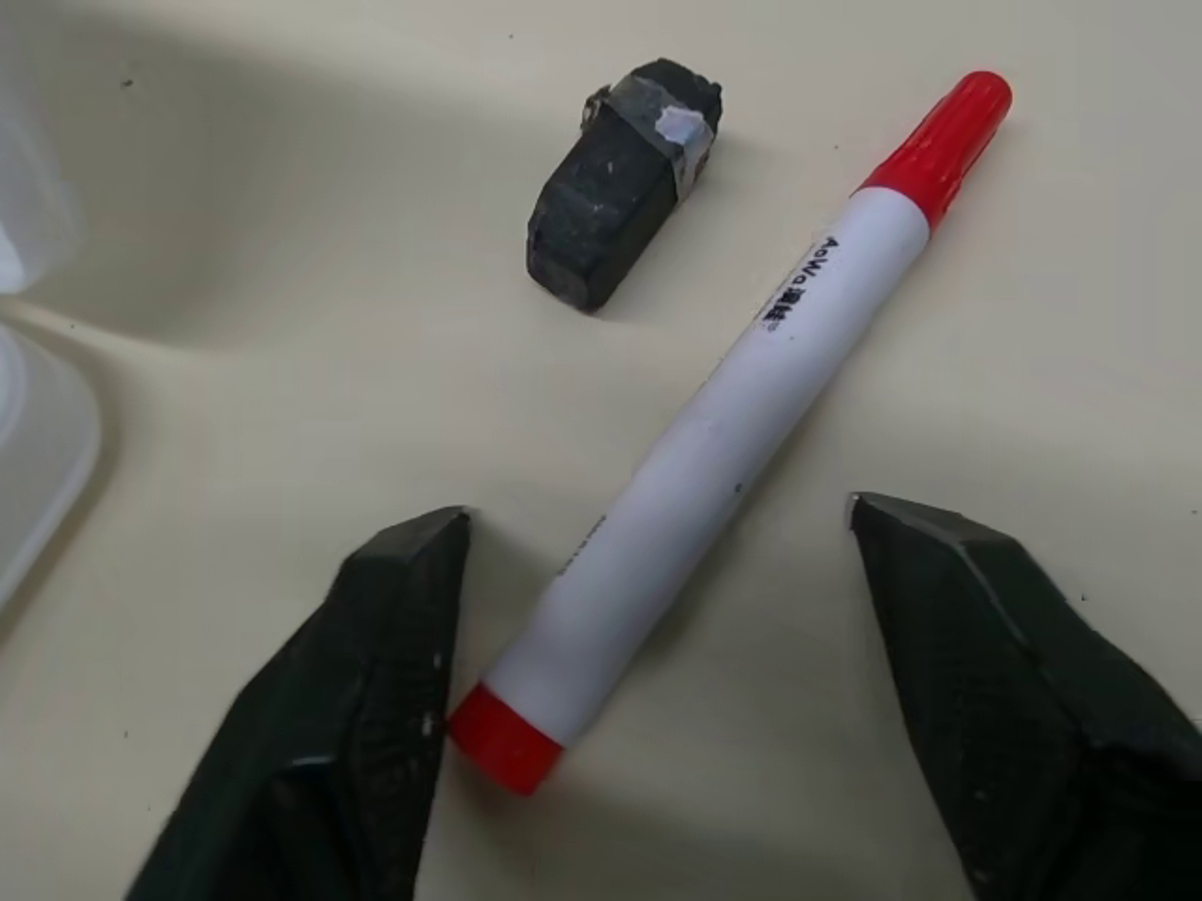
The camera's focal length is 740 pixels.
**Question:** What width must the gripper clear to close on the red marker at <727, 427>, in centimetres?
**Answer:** 1.3 cm

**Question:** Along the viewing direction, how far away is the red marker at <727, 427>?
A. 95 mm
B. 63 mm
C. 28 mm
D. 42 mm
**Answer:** A.

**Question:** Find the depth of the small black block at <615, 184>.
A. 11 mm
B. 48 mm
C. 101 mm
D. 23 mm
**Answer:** C.

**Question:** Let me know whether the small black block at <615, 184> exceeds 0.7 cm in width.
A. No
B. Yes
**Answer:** B.

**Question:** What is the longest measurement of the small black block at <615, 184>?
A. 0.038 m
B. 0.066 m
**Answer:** A.

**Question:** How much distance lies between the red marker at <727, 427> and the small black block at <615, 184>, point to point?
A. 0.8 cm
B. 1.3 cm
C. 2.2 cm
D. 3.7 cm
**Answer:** D.

